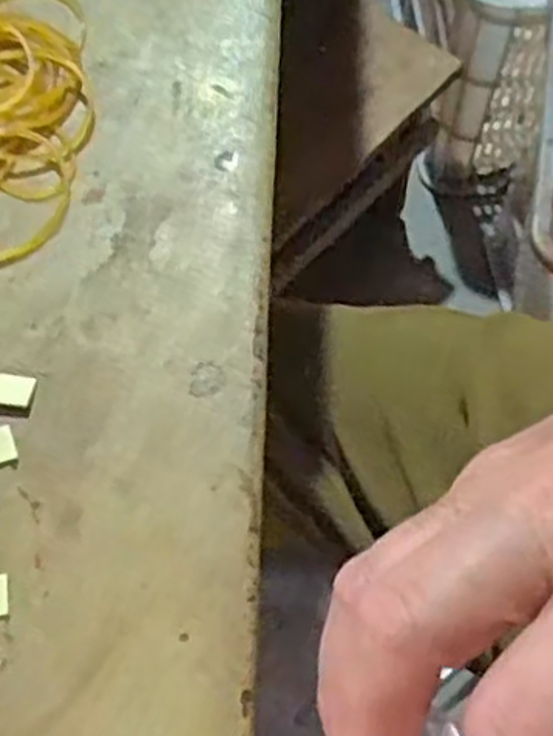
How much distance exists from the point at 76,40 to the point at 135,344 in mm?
126

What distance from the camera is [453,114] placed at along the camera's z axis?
3.439 feet

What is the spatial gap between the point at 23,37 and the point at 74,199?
6.8 cm

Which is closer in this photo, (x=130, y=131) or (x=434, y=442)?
(x=130, y=131)

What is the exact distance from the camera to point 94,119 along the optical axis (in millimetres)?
334

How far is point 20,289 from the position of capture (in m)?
0.307

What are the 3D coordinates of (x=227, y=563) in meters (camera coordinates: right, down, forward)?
(-0.014, 0.055, 0.270)

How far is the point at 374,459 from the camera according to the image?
52.0 centimetres

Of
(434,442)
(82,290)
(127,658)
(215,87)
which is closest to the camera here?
(127,658)

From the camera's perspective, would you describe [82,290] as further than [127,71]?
No

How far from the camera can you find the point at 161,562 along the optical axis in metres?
0.270

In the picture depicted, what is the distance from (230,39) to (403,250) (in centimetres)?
80.8

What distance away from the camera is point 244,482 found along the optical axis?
0.281m

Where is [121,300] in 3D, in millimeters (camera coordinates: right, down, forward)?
(-50, -22, 307)

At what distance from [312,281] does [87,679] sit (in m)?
0.882

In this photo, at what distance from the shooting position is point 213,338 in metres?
0.301

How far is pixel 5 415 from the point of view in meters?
0.286

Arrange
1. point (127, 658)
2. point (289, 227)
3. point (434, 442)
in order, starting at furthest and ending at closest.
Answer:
point (289, 227), point (434, 442), point (127, 658)

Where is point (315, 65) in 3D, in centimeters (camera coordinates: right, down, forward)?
(3.8, -29.2, 91.3)

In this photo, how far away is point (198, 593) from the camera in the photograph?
26.7 centimetres

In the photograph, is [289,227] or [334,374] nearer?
[334,374]

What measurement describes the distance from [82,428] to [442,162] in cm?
94.9

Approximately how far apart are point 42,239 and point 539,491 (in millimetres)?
191
